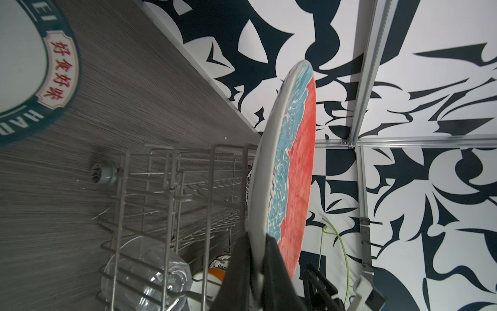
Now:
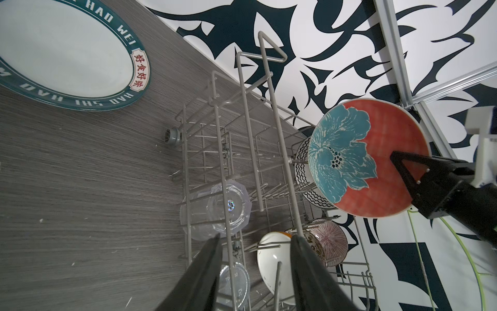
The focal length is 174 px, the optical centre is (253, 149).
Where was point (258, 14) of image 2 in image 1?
[250, 22]
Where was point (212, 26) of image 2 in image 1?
[189, 8]
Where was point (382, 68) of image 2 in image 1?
[345, 113]
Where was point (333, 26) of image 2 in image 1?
[320, 67]
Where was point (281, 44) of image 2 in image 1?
[265, 61]
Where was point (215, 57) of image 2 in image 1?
[184, 42]
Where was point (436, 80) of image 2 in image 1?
[377, 134]
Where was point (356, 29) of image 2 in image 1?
[338, 78]
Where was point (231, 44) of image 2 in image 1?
[208, 37]
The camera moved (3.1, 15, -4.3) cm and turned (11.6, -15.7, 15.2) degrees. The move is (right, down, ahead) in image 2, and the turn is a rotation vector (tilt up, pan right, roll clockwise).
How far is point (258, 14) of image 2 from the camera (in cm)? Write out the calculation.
Same point in image 1: (250, 22)
Lens distortion: small, but non-square pixels can throw off triangulation
Depth ≈ 44.6 cm
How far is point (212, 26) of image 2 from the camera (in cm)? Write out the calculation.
Same point in image 1: (189, 8)
Lens distortion: small, but non-square pixels can throw off triangulation
Depth ≈ 45.8 cm
